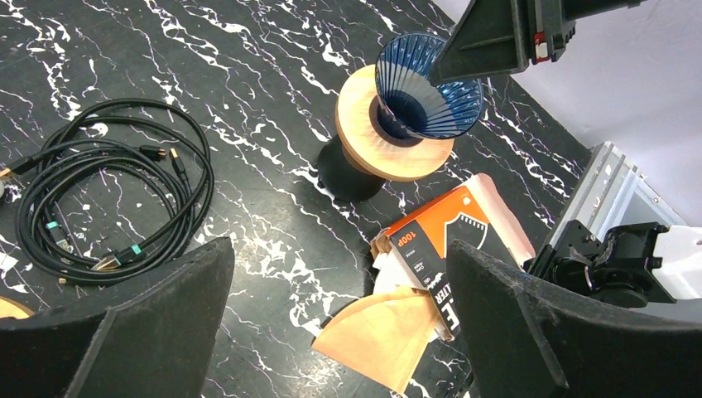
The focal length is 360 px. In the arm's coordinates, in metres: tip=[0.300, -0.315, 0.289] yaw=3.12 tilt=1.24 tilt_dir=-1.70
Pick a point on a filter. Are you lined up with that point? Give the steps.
Filter: pixel (425, 111)
Spot straight below the gripper: (266, 297)
Gap right in the image ≈ 0.119 m
Gap up in the image ≈ 0.164 m
Image right, in the arm's axes = (cos(yaw), sin(yaw)) = (cos(3.12), sin(3.12)) = (-1.000, 0.022)
Image up, in the arm's axes = (-sin(yaw), cos(yaw)) = (-0.022, -1.000)
Move = gap right * image right + gap up * image up = 0.119 * (-1.000, 0.022) + 0.164 * (-0.022, -1.000) = (-0.123, -0.161) m
Goal = tip + move = (0.300, -0.315) + (-0.123, -0.161) = (0.177, -0.476) m
Distance to move = sqrt((-0.123)^2 + (-0.161)^2) = 0.203 m
Lined up (within 0.02 m)? 0.203 >= 0.02, so no
